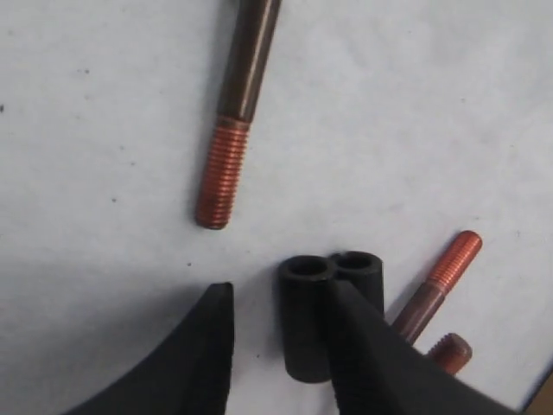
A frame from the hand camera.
Say how far the copper bolt at pixel (235, 130) is from the spot at (511, 71). Give it in cm. No need to be exact.
Answer:
13cm
Which has more distance from the camera: the spot at (538, 46) or the spot at (266, 325)?
Answer:
the spot at (538, 46)
Which has the larger distance to the camera, the spot at (511, 71) or the copper bolt at pixel (235, 130)?
Answer:
the spot at (511, 71)
How far away does the spot at (215, 372) sit from the point where this was shot? Give it in cm. No need to be exact.
Answer:
8cm
What's the as-the-crow-flies distance from the spot at (538, 46) to the spot at (311, 155)? Give it in cm. No need to be exact.
Answer:
12cm
Ranking the spot at (311, 155) and the spot at (79, 41) by distance from the camera, which comes out farther?
Answer:
the spot at (311, 155)
the depth at the spot at (257, 325)? Give it in cm. No need to be exact.
Answer:
13cm
